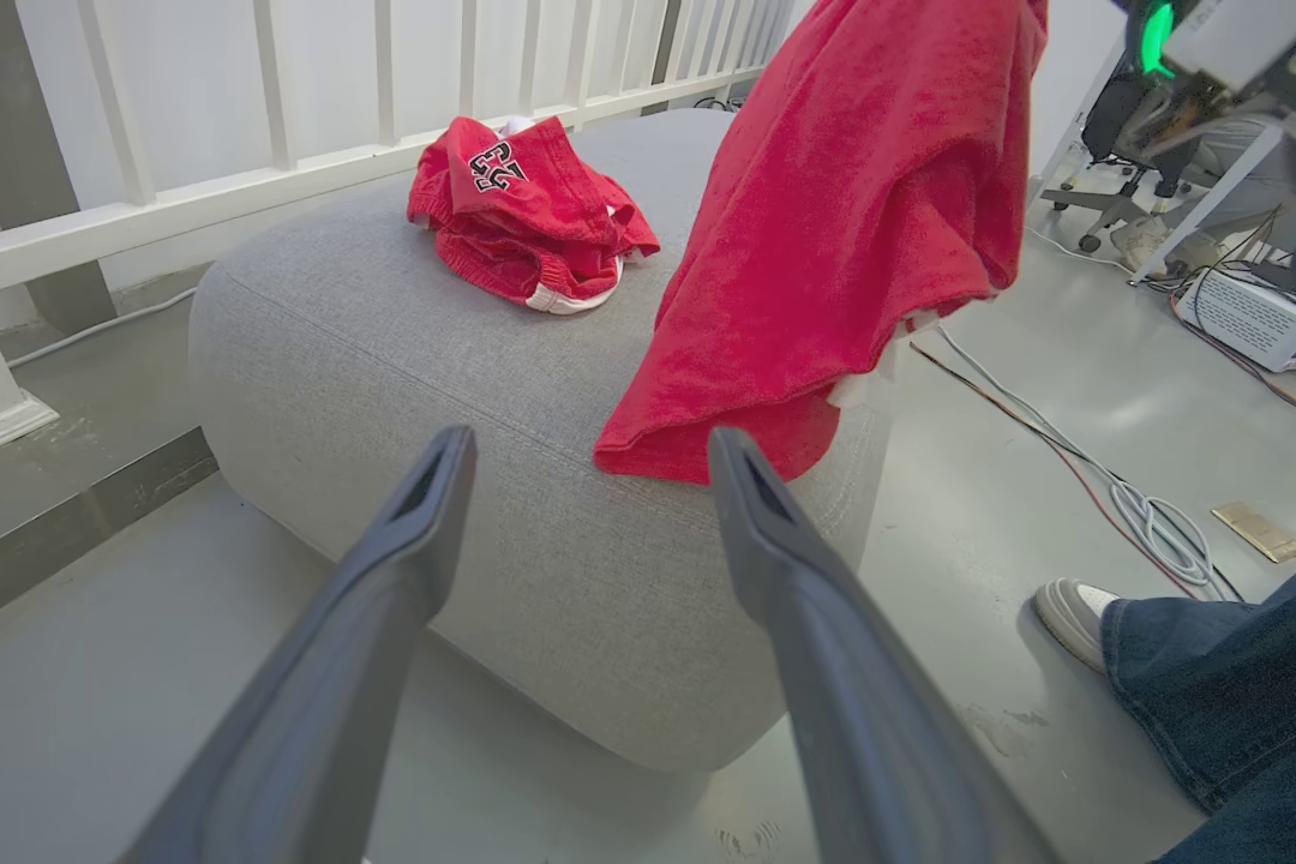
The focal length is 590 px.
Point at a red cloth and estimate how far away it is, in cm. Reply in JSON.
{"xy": [538, 223], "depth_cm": 37.4}
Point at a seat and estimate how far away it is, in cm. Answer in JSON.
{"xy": [357, 352], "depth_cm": 39.6}
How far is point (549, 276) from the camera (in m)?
0.387
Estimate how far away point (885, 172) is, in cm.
20.2
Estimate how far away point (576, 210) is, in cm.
39.2
